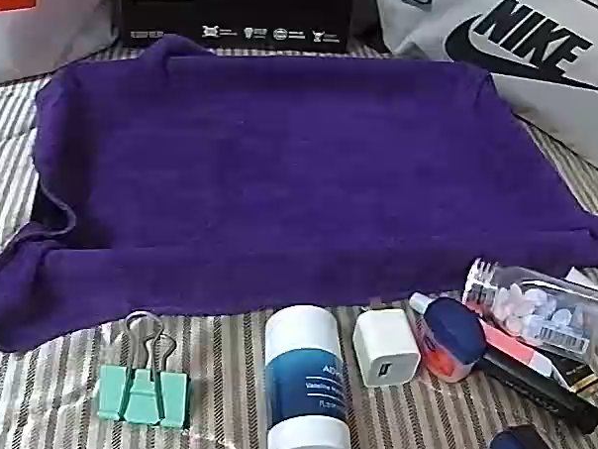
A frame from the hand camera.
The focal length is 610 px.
Which side of the image, left or right, is farther from the black pen at [540, 396]? left
Once the picture is given a quarter turn to the left, is the black pen at [540, 396] positioned higher or lower than the white charger at [386, 347]? higher
Answer false or true: the teal binder clip at [144, 393] is to the left of the white charger at [386, 347]. true
